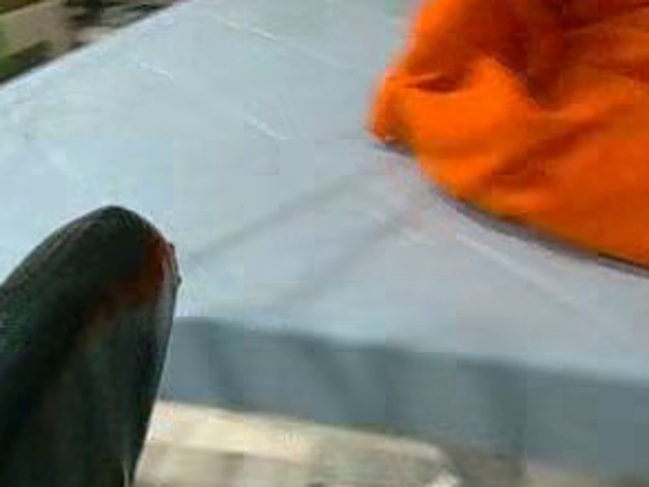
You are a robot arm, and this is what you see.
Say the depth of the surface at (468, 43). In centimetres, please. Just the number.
38.8
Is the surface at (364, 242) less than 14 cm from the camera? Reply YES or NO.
NO
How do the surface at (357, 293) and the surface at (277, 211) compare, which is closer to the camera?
surface at (357, 293)
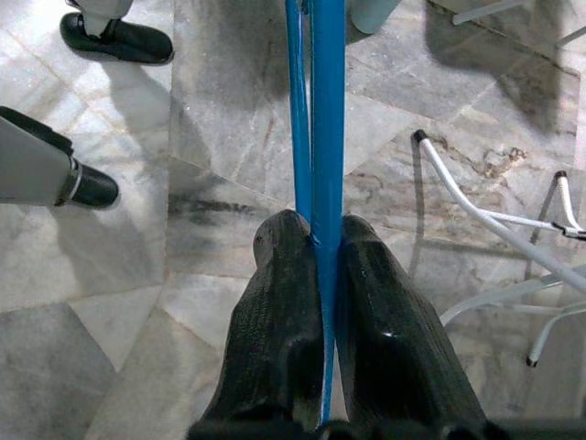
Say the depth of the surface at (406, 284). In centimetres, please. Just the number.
7.1
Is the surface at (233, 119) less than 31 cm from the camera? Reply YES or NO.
NO
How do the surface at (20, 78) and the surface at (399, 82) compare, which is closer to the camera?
surface at (20, 78)
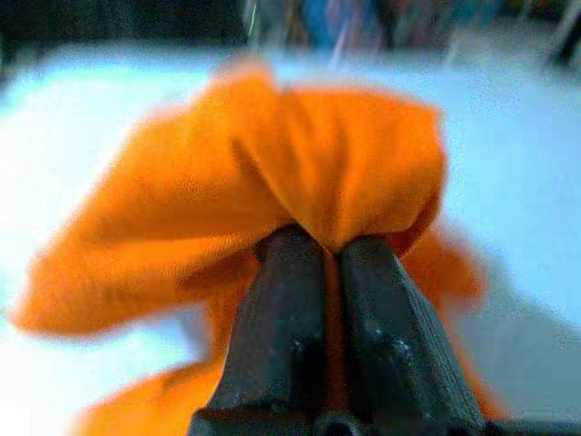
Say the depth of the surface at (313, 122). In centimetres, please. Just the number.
8.3
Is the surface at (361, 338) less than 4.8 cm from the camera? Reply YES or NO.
NO
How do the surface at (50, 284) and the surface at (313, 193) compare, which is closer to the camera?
surface at (313, 193)
